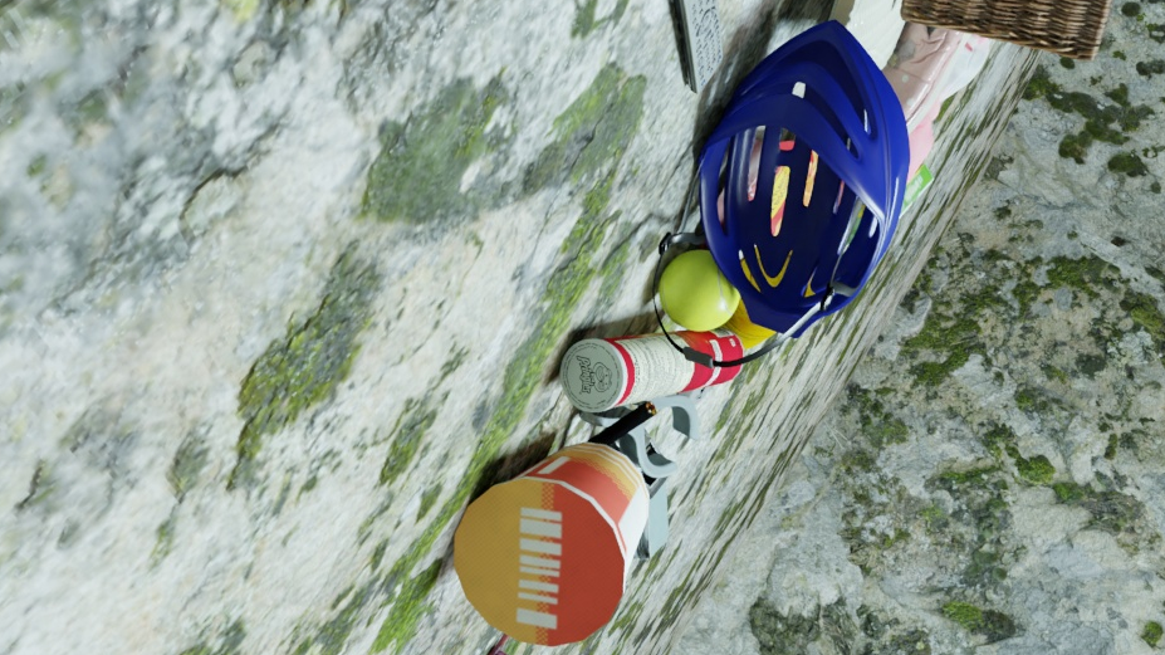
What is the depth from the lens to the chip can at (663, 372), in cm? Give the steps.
Edges: (560, 382), (741, 344)
Actual size across the view ≈ 14.5 cm
Size in pixels = √((741 − 560)² + (382 − 344)²) = 185 px
Focal length ≈ 1150 px
Distance = focal length × actual size / size in pixels = 1150 × 14.5 / 185 = 90.1 cm
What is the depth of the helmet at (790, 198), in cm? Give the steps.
Edges: (803, 31), (801, 333)
Actual size across the view ≈ 21.3 cm
Size in pixels = √((803 − 801)² + (333 − 31)²) = 302 px
Distance = focal length × actual size / size in pixels = 1150 × 21.3 / 302 = 81.1 cm
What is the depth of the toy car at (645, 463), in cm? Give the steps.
Edges: (623, 435), (663, 490)
Actual size across the view ≈ 6.3 cm
Size in pixels = √((663 − 623)² + (490 − 435)²) = 68 px
Distance = focal length × actual size / size in pixels = 1150 × 6.3 / 68 = 106.5 cm
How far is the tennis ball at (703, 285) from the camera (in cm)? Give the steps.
Edges: (673, 257), (722, 326)
Actual size across the view ≈ 6.8 cm
Size in pixels = √((722 − 673)² + (326 − 257)²) = 85 px
Distance = focal length × actual size / size in pixels = 1150 × 6.8 / 85 = 92.0 cm
